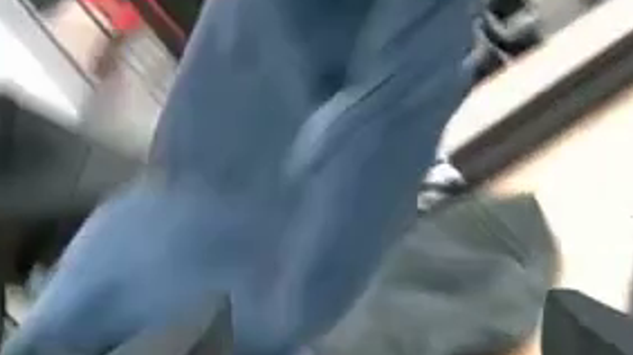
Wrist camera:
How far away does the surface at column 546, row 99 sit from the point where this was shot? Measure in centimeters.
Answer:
About 71.1 cm.
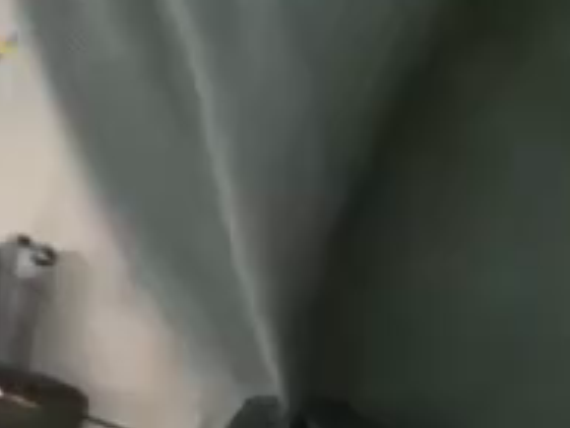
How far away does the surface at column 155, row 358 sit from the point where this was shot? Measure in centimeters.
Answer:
About 240.5 cm.
